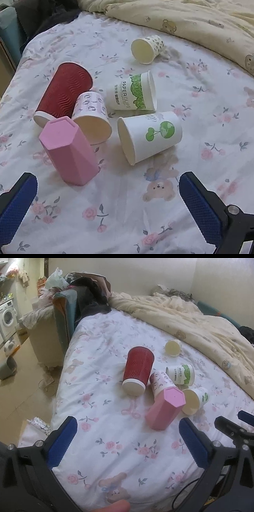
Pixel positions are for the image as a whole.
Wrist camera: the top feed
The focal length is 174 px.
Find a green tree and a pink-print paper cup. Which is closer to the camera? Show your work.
Green tree: at (151, 134), depth: about 22.2 cm
Pink-print paper cup: at (91, 112), depth: about 25.9 cm
Compare the depths: 22.2 < 25.9
Closer to the camera: green tree
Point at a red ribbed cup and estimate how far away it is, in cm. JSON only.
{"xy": [64, 95], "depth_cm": 30.5}
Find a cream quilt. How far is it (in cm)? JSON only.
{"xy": [227, 8], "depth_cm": 48.0}
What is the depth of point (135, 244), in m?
0.17
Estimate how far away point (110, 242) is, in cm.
18.3
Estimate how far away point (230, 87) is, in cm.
30.4
